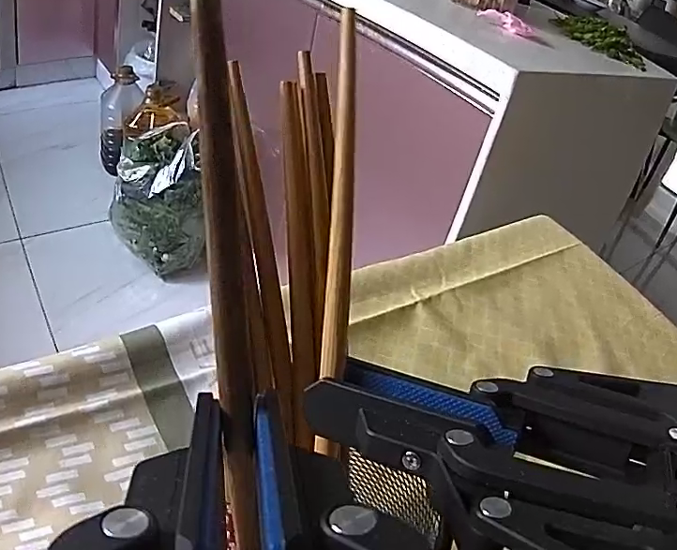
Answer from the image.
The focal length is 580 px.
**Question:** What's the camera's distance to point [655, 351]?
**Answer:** About 433 mm

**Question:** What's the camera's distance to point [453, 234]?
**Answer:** About 820 mm

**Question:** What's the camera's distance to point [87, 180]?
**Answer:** About 1658 mm

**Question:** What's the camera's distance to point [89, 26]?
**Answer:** About 2078 mm

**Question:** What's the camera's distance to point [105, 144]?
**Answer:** About 1661 mm

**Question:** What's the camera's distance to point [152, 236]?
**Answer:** About 1353 mm

